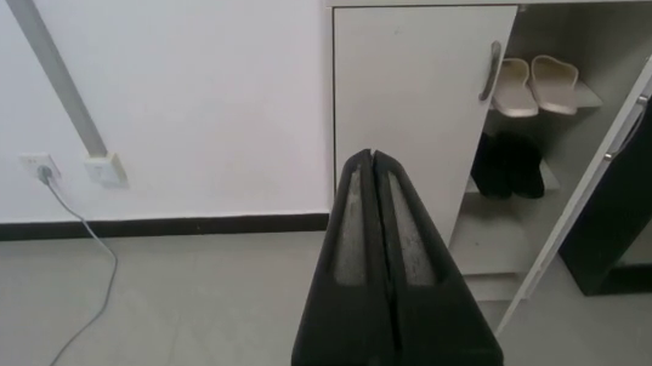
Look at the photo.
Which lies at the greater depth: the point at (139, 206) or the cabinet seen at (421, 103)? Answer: The point at (139, 206) sits farther back.
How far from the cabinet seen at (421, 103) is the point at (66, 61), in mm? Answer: I get 645 mm.
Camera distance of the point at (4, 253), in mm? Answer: Approximately 1040 mm.
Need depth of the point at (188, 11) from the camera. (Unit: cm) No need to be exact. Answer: Approximately 68 cm.
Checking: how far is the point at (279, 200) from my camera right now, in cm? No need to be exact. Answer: Depth: 99 cm.
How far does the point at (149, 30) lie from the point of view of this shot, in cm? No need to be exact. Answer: Estimated at 70 cm.
